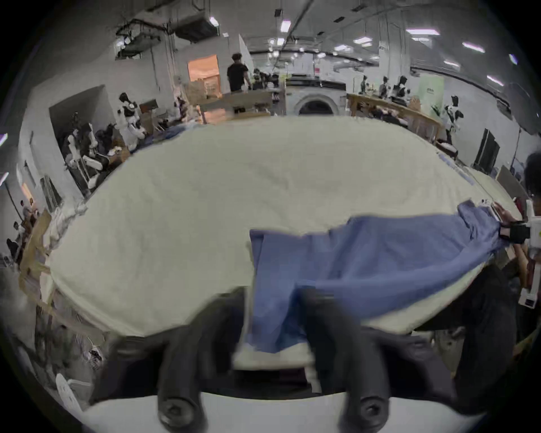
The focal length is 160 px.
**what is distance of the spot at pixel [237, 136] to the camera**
62.3 cm

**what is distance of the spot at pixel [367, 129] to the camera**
70.4 cm

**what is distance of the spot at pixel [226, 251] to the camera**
23.1 cm

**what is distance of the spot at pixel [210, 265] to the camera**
21.4 cm

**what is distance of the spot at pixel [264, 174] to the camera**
37.1 cm

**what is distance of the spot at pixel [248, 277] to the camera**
20.0 cm

